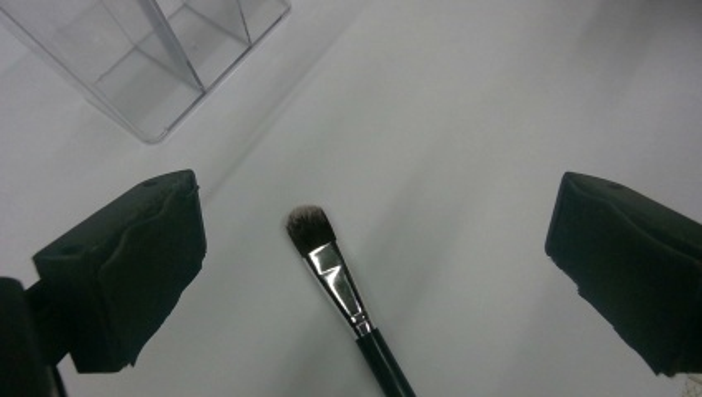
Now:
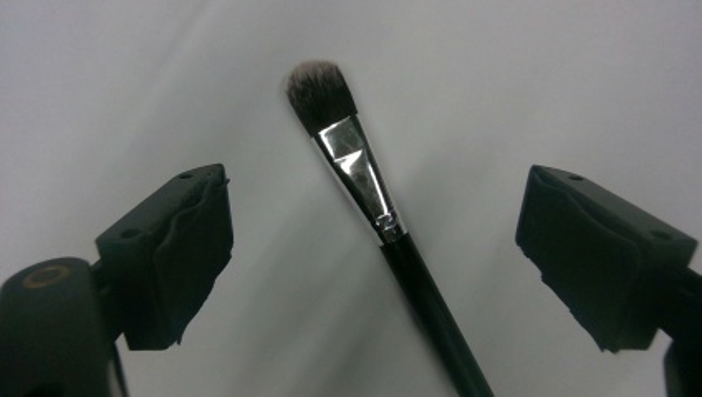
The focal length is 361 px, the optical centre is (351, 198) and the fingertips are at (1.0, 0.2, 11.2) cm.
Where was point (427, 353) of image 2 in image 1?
out of view
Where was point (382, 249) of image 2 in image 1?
[357, 342]
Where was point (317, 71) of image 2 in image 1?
[307, 212]
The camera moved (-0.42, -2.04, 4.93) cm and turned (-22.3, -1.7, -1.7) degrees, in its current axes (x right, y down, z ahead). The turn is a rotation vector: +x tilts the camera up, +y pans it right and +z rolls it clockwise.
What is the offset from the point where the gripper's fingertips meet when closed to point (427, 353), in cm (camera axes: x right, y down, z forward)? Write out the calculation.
Same point in image 1: out of view, so can't triangulate
Depth by eye ≈ 14.0 cm
Right of the camera = (x - centre x) · depth / focal length = (427 - 351) · 14.0 / 361 = 2.9 cm
Down from the camera = (y - centre y) · depth / focal length = (353 - 198) · 14.0 / 361 = 6.0 cm
From the fingertips = (right, down, depth) - fingertips = (2.9, 6.0, 14.0) - (1.0, 0.2, 11.2) = (1.9, 5.8, 2.8) cm
Between the fingers? no
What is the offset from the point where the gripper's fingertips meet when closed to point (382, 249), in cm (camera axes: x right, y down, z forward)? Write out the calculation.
Same point in image 1: (357, 342)
Lens distortion: small
Without the rotation = (357, 342) rotated by (22.3, 1.7, 1.7) degrees = (365, 195)
Shift in y = 195 - 249 = -54 px
Pixels from centre = 195 - 198 = -3 px
Depth = (focal length · move down - pixels from centre · move ahead) / shift = (361 · (-2.04) - (-3) · 4.93) / (-54) = (-736.44 - (-14.79)) / (-54) = -721.65 / (-54) = 13.4 cm
Right of the camera = (x - centre x) · depth / focal length = (382 - 351) · 13.4 / 361 = 1.2 cm
Down from the camera = (y - centre y) · depth / focal length = (249 - 198) · 13.4 / 361 = 1.9 cm
From the fingertips = (right, down, depth) - fingertips = (1.2, 1.9, 13.4) - (1.0, 0.2, 11.2) = (0.2, 1.7, 2.2) cm
Between the fingers? no
